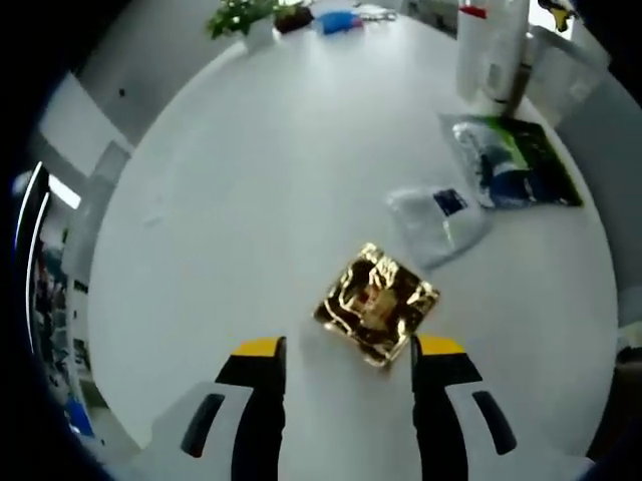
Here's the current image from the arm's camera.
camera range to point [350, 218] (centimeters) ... 15.7
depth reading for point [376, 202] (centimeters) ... 15.8
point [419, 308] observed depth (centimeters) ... 12.6
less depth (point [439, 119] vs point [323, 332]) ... point [323, 332]
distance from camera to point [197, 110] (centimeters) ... 35.2
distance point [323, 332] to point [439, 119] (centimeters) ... 22.5
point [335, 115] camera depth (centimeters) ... 20.5
